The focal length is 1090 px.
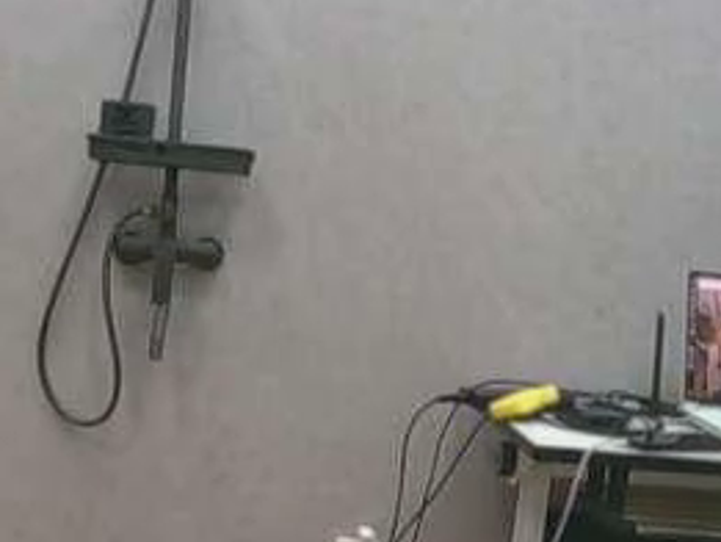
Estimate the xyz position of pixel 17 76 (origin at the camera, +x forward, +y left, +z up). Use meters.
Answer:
(1.963, 0.603, 0.338)

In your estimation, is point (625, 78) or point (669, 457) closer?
point (669, 457)

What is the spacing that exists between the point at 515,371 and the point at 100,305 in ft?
2.559

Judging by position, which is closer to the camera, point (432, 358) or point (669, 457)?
point (669, 457)

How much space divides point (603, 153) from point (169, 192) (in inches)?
31.21

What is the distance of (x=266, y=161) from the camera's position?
2.008 m

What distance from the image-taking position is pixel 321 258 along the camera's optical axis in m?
2.023

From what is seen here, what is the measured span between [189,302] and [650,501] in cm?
89.2

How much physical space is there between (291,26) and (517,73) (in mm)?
415

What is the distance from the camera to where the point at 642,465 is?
1.547m

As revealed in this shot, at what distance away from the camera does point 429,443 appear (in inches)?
80.55

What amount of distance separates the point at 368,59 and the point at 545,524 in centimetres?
88.2

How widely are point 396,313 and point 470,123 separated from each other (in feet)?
1.212

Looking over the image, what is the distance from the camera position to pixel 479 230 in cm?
204.7

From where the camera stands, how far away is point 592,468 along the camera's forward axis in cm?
172.4

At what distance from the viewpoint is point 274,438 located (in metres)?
2.026

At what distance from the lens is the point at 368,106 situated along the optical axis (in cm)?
202.0

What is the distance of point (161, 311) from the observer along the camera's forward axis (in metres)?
1.905

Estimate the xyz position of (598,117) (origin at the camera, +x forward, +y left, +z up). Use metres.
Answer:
(2.059, -0.433, 0.273)

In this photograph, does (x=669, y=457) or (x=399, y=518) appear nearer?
(x=669, y=457)

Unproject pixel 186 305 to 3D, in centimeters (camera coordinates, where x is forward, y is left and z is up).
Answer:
(200.4, 31.9, -6.6)
